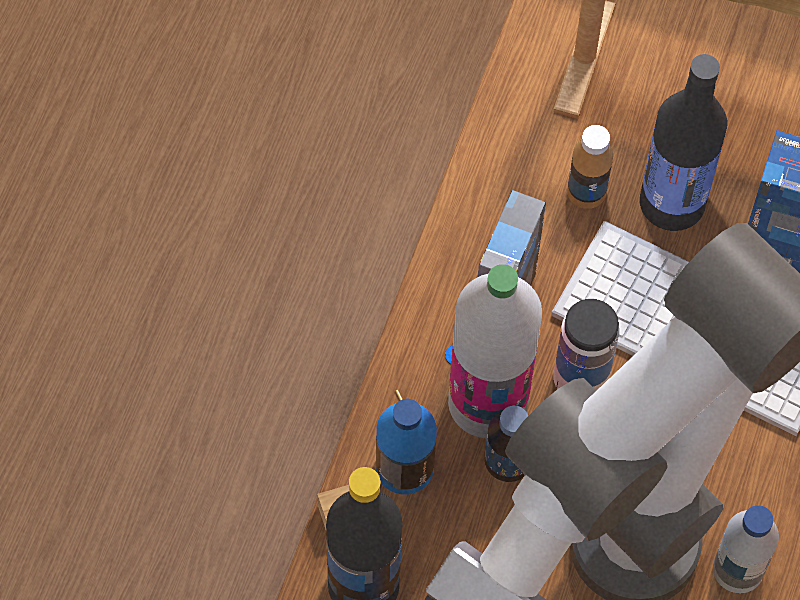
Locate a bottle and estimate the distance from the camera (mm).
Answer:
(590, 168), 2822 mm

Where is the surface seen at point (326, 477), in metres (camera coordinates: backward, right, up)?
(-2.760, -0.079, -0.192)

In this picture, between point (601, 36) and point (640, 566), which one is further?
point (601, 36)

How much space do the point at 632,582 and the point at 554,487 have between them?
0.31 meters

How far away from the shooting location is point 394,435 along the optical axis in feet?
8.68

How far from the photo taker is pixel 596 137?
9.184ft

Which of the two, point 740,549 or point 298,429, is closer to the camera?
point 740,549

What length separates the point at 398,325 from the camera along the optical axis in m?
2.84

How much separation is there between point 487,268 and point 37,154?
4.287 feet

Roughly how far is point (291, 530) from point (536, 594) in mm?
1119

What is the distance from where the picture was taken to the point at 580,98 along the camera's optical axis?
9.688 feet

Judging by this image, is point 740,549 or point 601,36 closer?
point 740,549

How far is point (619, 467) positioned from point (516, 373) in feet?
0.92

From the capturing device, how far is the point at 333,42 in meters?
3.90

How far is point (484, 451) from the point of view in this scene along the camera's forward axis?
9.107ft

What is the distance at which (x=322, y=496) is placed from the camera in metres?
2.71

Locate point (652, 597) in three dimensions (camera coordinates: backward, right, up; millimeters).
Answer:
(-2675, 265, -312)

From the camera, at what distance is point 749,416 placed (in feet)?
9.18
